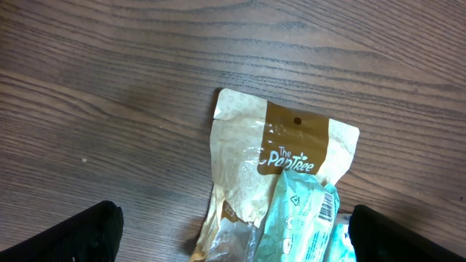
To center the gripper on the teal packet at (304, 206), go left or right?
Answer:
Right.
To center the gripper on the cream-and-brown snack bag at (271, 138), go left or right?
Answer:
Right.
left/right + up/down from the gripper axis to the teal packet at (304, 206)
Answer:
Right by 6.1 cm, down by 7.3 cm.
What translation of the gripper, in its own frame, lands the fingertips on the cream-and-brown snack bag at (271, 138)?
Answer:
Right by 3.2 cm, down by 2.1 cm, forward by 10.7 cm.
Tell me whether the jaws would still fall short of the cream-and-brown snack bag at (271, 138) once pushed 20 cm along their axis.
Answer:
No.
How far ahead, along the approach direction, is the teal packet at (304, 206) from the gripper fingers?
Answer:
Roughly 8.2 cm.
